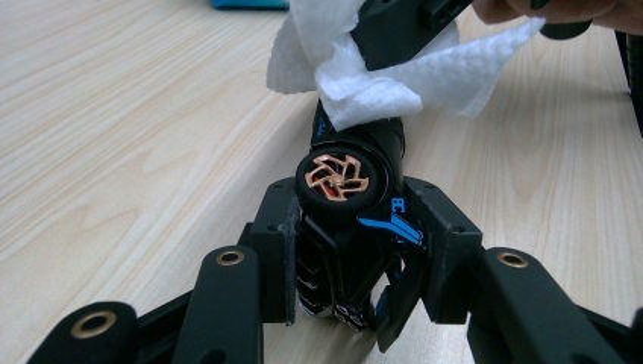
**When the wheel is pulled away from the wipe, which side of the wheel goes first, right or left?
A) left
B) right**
A

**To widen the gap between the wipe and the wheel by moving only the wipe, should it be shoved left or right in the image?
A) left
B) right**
B

